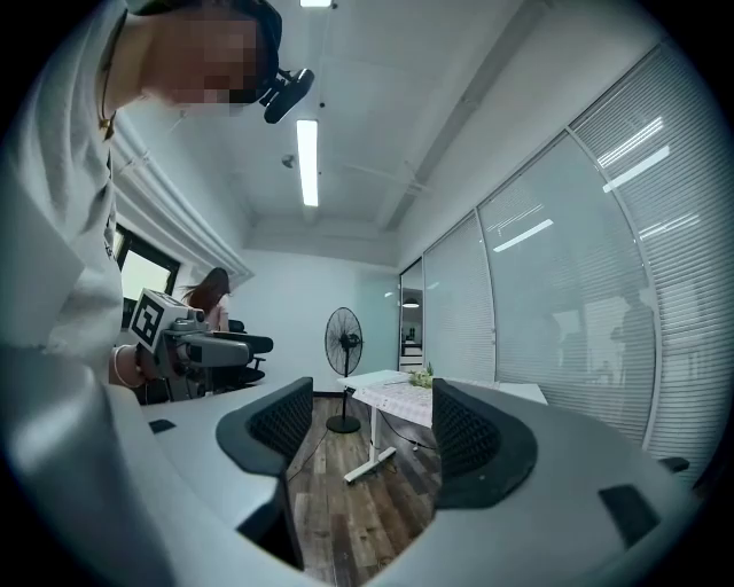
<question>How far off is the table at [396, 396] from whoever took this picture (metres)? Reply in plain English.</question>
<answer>The table at [396, 396] is at a depth of 0.85 m.</answer>
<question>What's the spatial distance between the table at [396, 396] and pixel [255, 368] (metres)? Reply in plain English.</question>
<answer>The distance of the table at [396, 396] from pixel [255, 368] is about 2.41 m.</answer>
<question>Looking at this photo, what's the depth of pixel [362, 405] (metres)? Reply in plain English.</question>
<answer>The camera sees pixel [362, 405] at a depth of 2.47 m.</answer>
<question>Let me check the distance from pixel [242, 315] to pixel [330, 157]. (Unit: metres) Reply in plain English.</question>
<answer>Pixel [242, 315] and pixel [330, 157] sit about 2.92 m from each other.</answer>
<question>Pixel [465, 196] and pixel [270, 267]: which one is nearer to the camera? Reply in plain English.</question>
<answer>In this photo, of pixel [465, 196] and pixel [270, 267], the one closer to the camera is pixel [465, 196].</answer>
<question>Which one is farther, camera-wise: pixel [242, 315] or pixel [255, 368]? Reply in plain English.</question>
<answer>Ranking pixel [242, 315] and pixel [255, 368] by depth, the farther comes out as pixel [242, 315].</answer>
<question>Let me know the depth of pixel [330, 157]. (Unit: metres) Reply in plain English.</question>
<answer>From the lens, pixel [330, 157] is about 2.09 m away.</answer>
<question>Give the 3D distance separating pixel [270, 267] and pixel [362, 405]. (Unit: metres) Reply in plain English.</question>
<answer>In the real scene, pixel [270, 267] and pixel [362, 405] are separated by 2.88 m, point to point.</answer>
